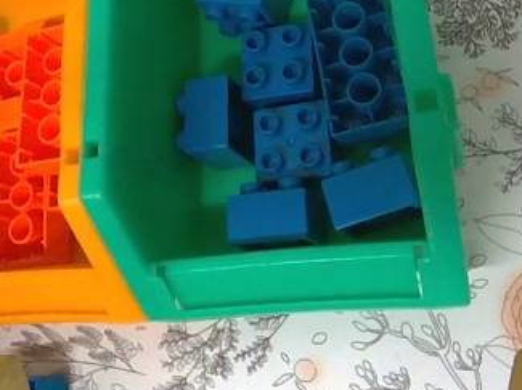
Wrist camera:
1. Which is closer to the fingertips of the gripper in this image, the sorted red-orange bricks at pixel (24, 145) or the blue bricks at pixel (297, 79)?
the blue bricks
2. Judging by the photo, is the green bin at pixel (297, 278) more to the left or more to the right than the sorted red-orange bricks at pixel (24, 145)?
right
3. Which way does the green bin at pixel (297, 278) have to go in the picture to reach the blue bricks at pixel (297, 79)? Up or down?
up
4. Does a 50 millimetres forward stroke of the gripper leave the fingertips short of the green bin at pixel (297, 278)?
yes
